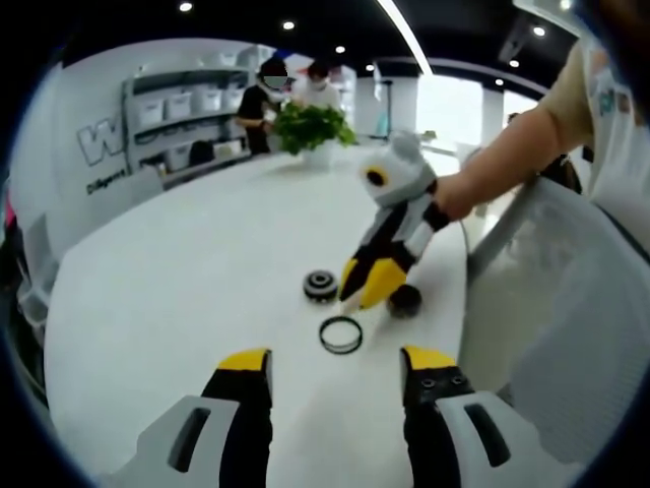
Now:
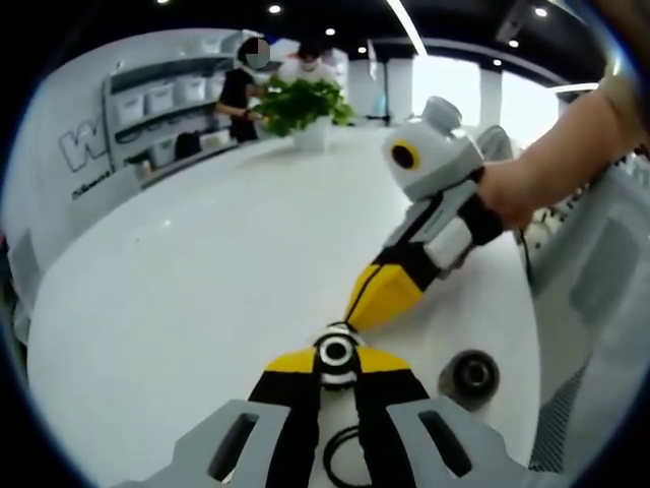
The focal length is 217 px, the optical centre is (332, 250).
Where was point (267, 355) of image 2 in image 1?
[290, 284]
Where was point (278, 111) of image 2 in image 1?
[292, 132]
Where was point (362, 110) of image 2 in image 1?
[366, 130]
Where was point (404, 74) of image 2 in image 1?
[410, 93]
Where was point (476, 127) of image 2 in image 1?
[476, 146]
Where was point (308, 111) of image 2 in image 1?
[317, 134]
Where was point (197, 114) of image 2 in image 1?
[211, 123]
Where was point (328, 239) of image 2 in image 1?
[328, 231]
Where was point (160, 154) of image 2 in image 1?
[176, 158]
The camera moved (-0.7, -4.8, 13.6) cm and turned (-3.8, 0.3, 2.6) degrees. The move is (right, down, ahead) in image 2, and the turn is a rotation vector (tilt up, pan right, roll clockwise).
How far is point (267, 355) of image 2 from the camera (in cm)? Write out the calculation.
Match in image 1: (290, 284)
Lens distortion: too large to triangulate
Estimated depth: about 14.0 cm
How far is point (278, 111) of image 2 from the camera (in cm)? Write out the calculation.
Match in image 1: (292, 132)
Lens distortion: too large to triangulate
Estimated depth: about 60.8 cm
